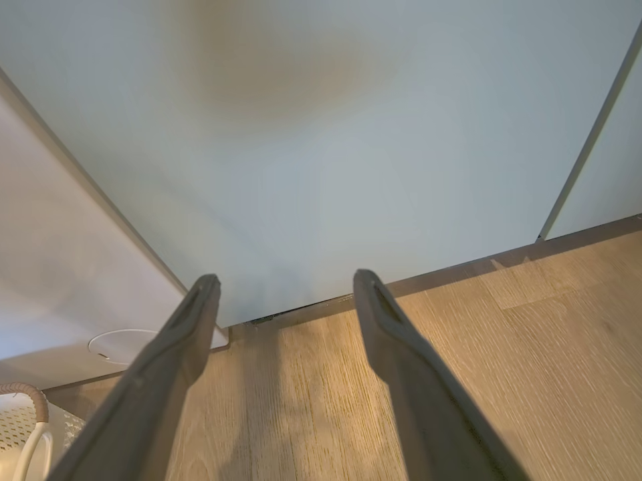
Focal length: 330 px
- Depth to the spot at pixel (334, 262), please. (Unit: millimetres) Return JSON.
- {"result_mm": 366}
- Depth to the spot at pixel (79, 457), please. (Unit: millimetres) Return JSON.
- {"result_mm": 49}
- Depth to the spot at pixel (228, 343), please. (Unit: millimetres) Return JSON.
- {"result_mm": 487}
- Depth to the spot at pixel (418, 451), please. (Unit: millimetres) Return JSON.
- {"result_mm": 67}
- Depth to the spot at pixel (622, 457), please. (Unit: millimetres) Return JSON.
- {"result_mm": 349}
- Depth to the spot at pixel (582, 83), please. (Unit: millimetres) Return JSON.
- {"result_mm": 269}
